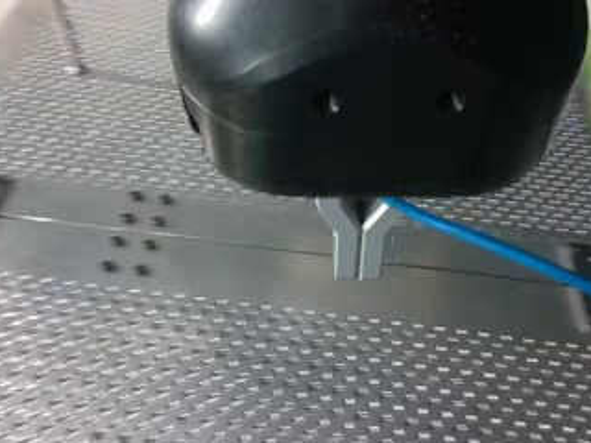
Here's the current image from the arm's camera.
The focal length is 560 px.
Point (497, 397) — depth? Tell me briefly.
18.3in from the camera.
hey which is further back, point (108, 124) or point (377, 296)
Tell me briefly.
I'd go with point (108, 124).
depth of point (17, 215)
Tell me briefly.
About 22.3in.
Tell me how far into the scene point (490, 218) sits, measured from the camera. Tell me briefly.
I'd say 23.4in.
From where this photo was taken, how far away is point (102, 395)? Tell me briefly.
Looks like 17.8in.
Quick one: depth of point (440, 303)? Tell me briefly.
Close to 20.6in.
